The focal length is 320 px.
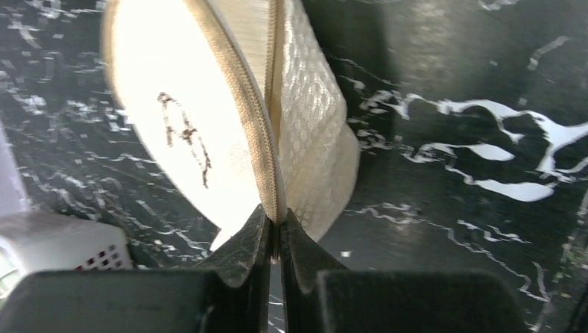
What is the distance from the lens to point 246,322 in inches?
2.45

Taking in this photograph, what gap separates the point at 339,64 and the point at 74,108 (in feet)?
1.03

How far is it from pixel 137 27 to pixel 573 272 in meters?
0.23

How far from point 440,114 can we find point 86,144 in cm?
36.0

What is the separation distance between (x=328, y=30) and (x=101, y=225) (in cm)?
33.7

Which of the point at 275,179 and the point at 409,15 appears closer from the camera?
the point at 275,179

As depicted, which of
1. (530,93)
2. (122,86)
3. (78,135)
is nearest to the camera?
(530,93)

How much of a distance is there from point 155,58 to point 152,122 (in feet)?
0.13

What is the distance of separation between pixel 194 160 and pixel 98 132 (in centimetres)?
20.6

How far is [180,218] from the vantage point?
28.8cm

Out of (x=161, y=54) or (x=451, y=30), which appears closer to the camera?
(x=451, y=30)

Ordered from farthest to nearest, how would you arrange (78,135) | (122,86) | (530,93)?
(78,135) > (122,86) > (530,93)

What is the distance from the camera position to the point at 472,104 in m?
0.14

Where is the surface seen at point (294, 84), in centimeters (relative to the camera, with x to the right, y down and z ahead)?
(0.0, -2.9, 11.7)

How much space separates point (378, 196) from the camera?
17.5 centimetres

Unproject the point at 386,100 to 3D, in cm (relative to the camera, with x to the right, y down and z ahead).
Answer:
(4.4, -3.1, 15.7)

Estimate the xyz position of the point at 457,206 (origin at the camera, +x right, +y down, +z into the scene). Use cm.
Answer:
(7.7, 1.9, 15.4)

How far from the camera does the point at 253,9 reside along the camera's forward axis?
0.12 metres

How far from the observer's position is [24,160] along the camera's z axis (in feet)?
1.61

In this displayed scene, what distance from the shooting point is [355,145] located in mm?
171

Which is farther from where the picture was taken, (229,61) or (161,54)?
(161,54)

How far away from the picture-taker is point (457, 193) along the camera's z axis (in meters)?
0.15

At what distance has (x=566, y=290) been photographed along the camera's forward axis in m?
0.14
